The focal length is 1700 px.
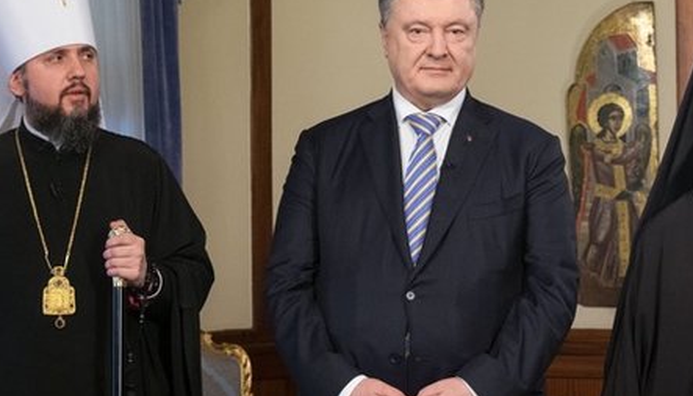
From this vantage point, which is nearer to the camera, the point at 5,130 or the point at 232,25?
the point at 5,130

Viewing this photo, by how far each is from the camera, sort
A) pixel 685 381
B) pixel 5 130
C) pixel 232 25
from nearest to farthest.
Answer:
pixel 685 381 → pixel 5 130 → pixel 232 25

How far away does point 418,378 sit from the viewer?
3.96 m

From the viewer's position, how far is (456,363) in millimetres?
3955

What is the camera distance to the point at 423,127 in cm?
418

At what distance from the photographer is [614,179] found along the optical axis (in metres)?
7.82

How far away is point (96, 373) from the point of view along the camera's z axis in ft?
13.8

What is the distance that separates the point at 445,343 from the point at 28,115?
4.14ft

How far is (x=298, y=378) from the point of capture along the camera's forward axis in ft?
13.2

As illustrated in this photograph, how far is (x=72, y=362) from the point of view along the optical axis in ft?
13.8

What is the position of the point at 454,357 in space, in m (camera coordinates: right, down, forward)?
(0.25, 0.37, 3.96)

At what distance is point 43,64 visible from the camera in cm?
436

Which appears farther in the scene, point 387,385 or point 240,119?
point 240,119

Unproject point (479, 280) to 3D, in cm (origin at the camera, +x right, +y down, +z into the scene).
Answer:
(31, 20, 400)

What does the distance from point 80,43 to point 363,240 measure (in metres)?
0.94

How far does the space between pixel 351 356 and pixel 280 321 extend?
201 mm

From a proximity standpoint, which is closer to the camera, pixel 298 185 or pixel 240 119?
pixel 298 185

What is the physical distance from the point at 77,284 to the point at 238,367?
260cm

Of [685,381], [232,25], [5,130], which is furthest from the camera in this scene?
[232,25]

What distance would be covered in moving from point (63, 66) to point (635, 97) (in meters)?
3.99

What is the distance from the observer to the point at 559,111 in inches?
311

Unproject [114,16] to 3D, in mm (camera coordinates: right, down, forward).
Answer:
(-871, -683, 6432)

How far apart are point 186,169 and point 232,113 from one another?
1.38 feet
